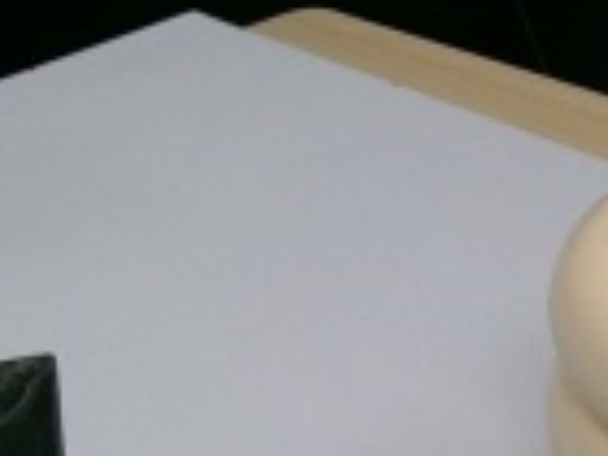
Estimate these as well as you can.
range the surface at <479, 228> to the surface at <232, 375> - 127 millimeters
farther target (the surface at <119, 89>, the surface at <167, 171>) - the surface at <119, 89>
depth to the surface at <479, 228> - 394 millimeters
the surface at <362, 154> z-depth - 466 millimeters
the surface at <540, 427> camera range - 290 millimeters
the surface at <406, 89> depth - 576 millimeters
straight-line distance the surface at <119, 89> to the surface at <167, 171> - 118 millimeters
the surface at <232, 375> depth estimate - 334 millimeters
